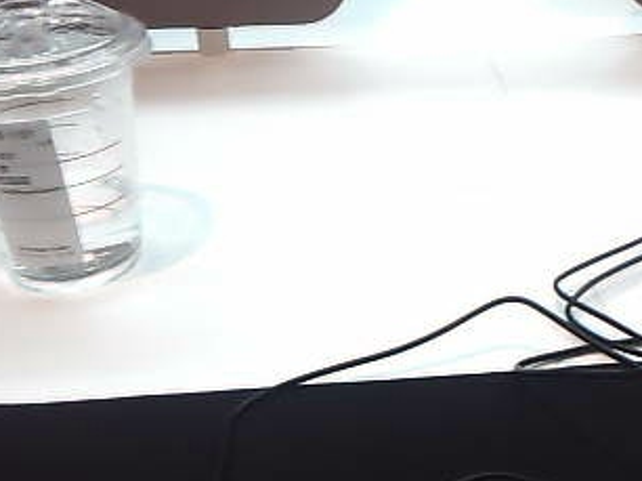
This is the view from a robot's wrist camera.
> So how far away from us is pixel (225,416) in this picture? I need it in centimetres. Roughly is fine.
35 centimetres.
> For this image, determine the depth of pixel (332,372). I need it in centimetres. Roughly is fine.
37 centimetres.
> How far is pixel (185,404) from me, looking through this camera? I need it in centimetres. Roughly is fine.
36 centimetres.
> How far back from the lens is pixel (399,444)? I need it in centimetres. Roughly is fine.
33 centimetres.
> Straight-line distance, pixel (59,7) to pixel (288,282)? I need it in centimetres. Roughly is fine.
15 centimetres.
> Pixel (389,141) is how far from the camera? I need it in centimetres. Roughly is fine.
57 centimetres.
